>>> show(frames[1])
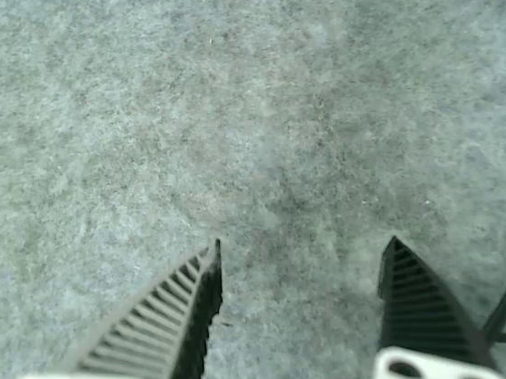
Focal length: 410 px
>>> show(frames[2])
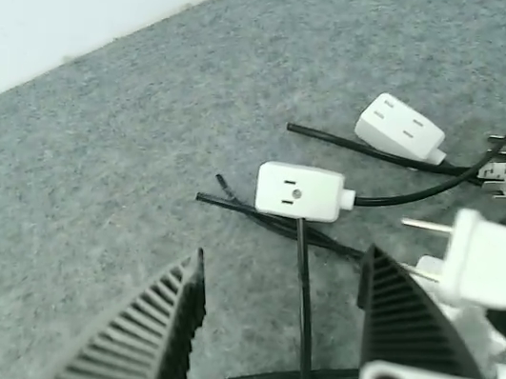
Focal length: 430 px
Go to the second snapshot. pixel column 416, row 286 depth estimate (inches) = 3.8
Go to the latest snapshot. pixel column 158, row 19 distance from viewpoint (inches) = 15.9
